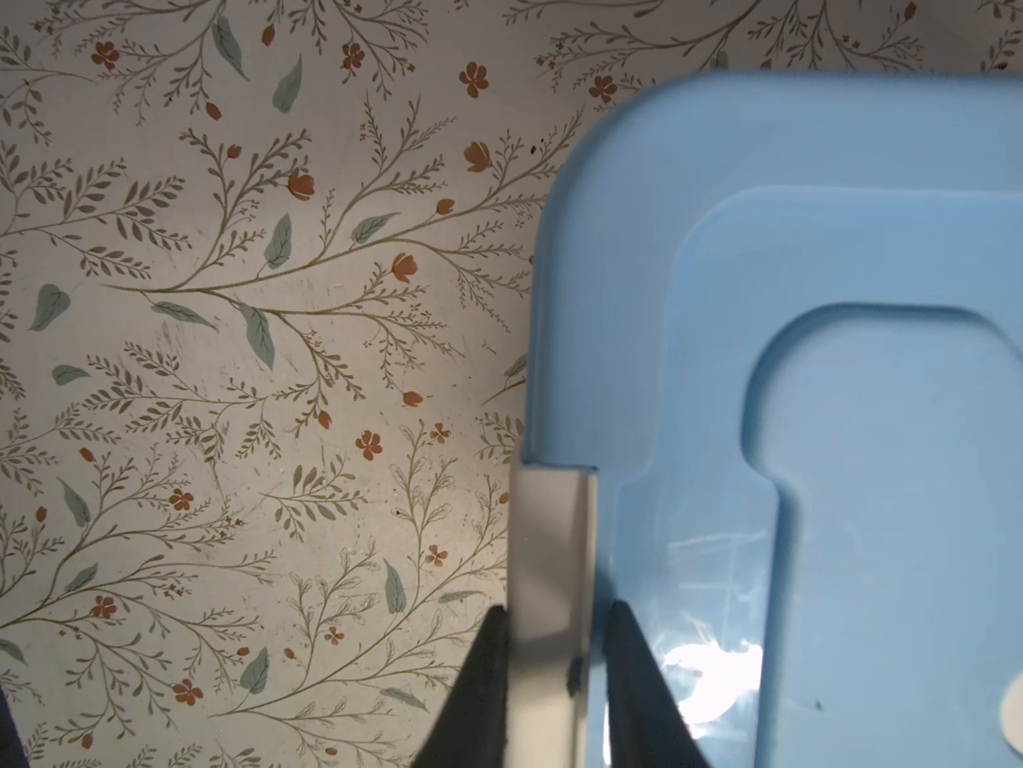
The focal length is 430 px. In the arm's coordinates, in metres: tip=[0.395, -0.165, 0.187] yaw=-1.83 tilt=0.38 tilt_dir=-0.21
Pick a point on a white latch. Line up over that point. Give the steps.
White latch: pixel (550, 532)
Spot straight below the gripper: (553, 633)
Gap right in the picture ≈ 0.000 m
Gap up in the picture ≈ 0.023 m
Picture right, in the arm's axes = (cos(yaw), sin(yaw)) = (cos(-1.83), sin(-1.83)) = (-0.256, -0.967)
Picture up, in the arm's axes = (-sin(yaw), cos(yaw)) = (0.967, -0.256)
Move = gap right * picture right + gap up * picture up = 0.000 * (-0.256, -0.967) + 0.023 * (0.967, -0.256) = (0.022, -0.006) m
New position = tip + move = (0.395, -0.165) + (0.022, -0.006) = (0.417, -0.171) m
Distance to move = sqrt(0.022^2 + (-0.006)^2) = 0.023 m
Lined up before the move (within 0.02 m)? 0.023 >= 0.02, so no
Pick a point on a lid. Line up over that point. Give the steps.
Lid: pixel (905, 399)
Spot straight below the gripper: (553, 633)
Gap right in the picture ≈ 0.075 m
Gap up in the picture ≈ 0.048 m
Picture right, in the arm's axes = (cos(yaw), sin(yaw)) = (cos(-1.83), sin(-1.83)) = (-0.256, -0.967)
Picture up, in the arm's axes = (-sin(yaw), cos(yaw)) = (0.967, -0.256)
Move = gap right * picture right + gap up * picture up = 0.075 * (-0.256, -0.967) + 0.048 * (0.967, -0.256) = (0.027, -0.085) m
New position = tip + move = (0.395, -0.165) + (0.027, -0.085) = (0.422, -0.250) m
Distance to move = sqrt(0.027^2 + (-0.085)^2) = 0.089 m
Lined up before the move (within 0.02 m)? 0.089 >= 0.02, so no
